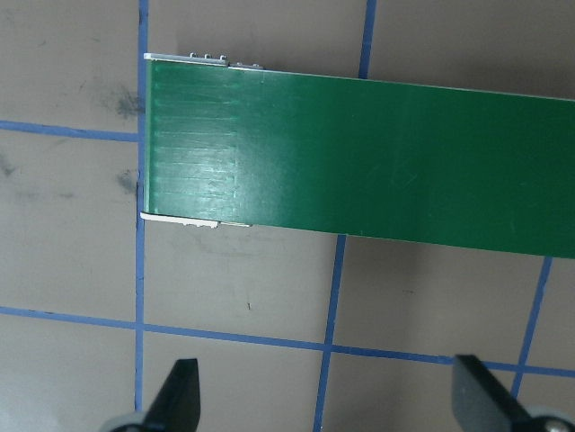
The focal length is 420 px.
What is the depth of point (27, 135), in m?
0.484
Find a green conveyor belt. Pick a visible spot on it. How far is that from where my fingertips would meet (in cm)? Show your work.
Where the fingertips would meet: pixel (322, 366), depth ≈ 16.0 cm
Green conveyor belt: pixel (454, 166), depth ≈ 39.7 cm
Ahead = object depth − fingertip depth = 39.7 − 16.0 = 23.7 cm
Right of the fingertips ≈ 14.3 cm
Down from the fingertips ≈ -10.5 cm
Total distance = √(ahead² + right² + down²) = √(23.7² + 14.3² + (-10.5)²) = 29.6 cm
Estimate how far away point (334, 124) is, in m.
0.395
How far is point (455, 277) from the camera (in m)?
0.493
